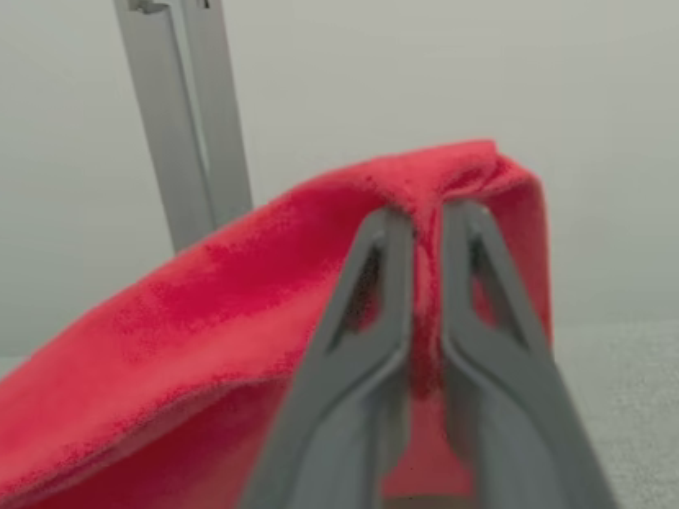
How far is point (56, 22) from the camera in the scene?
1.977 ft

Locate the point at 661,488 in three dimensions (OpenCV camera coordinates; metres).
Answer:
(0.125, 0.091, 0.317)

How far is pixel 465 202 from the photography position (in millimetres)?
101

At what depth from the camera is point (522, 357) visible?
7.7 cm

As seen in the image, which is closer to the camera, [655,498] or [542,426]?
[542,426]

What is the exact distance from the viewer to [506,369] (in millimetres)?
76

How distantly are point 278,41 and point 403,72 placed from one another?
0.097 m

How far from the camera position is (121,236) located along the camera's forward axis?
2.313 feet

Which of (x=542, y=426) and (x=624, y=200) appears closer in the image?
(x=542, y=426)

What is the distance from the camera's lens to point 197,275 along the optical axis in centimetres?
12.2

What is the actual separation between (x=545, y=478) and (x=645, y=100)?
59.8cm

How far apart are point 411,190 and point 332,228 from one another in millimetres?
15

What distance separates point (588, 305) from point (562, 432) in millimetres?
669

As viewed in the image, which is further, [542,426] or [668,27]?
[668,27]

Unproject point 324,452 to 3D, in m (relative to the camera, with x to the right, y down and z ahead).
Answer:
(-0.001, 0.016, 0.070)

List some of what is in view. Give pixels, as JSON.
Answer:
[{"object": "garment", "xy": [136, 459]}]

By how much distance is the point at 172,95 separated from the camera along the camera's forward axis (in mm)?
632

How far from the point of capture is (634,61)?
0.589m
